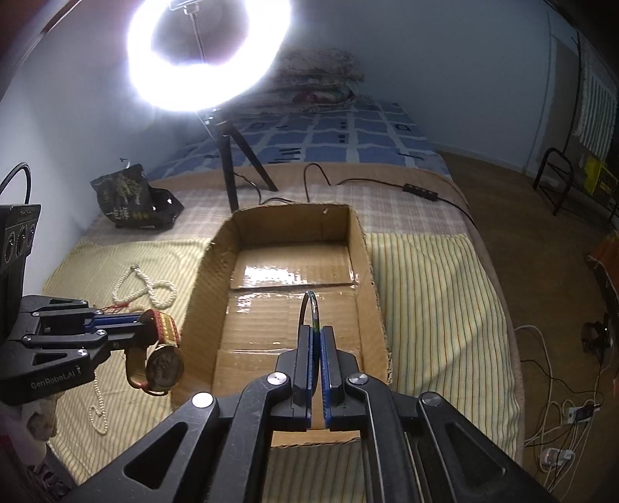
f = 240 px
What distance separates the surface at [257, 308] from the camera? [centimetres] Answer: About 27.4 cm.
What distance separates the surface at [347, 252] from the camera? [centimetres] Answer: About 31.5 cm.
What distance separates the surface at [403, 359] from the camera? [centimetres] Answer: About 22.1 cm.
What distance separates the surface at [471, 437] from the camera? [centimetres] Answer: About 4.3 cm.
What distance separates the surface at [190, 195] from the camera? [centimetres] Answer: About 47.9 cm.
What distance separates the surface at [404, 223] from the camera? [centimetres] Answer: About 35.8 cm.
